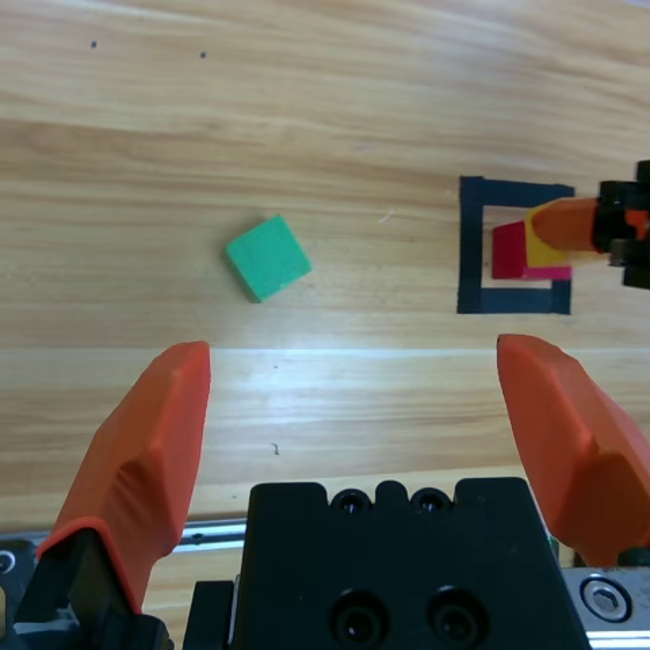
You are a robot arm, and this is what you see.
Prompt: Am I right that the green cube located at (267, 257) is wider than 2 cm? Reply YES or NO.
Response: YES

Prompt: Measure the straight-line distance from the green cube located at (267, 257) to the tape square located at (473, 257). No need to be exact.
Response: 17 cm

Prompt: Which is at less depth: the green cube located at (267, 257) or the tape square located at (473, 257)?
Response: the green cube

